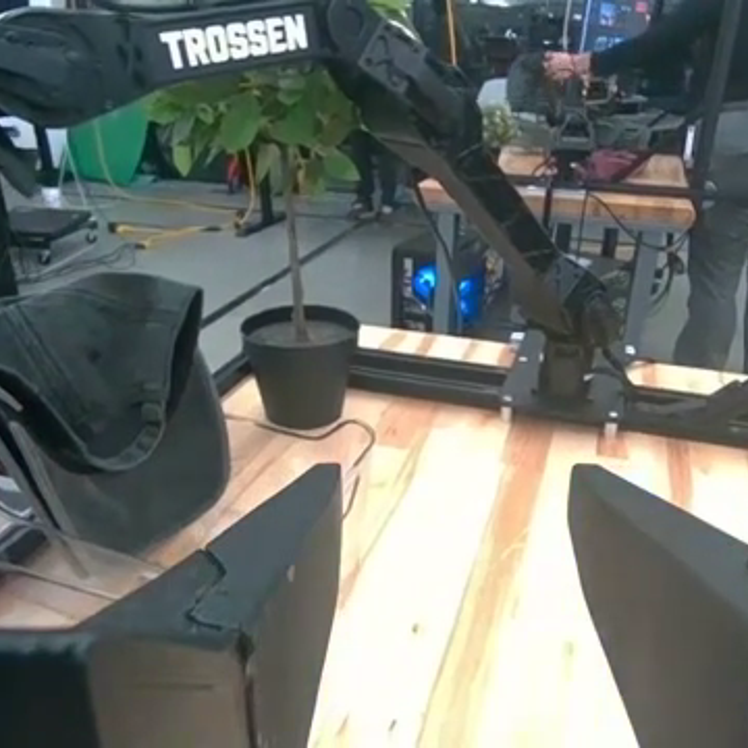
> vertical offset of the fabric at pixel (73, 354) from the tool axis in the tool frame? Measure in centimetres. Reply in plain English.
For the arm to point straight at the fabric at pixel (73, 354), its up/down shift in the gripper's own frame is 8.9 centimetres down.
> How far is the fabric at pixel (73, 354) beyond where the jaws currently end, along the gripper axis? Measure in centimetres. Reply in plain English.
Along the gripper's pointing direction, the fabric at pixel (73, 354) lies ahead of the fingertips by 35.5 centimetres.
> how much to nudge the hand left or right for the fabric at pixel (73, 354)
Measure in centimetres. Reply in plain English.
Laterally, the fabric at pixel (73, 354) lies away from the gripper tips by 24.2 centimetres left.
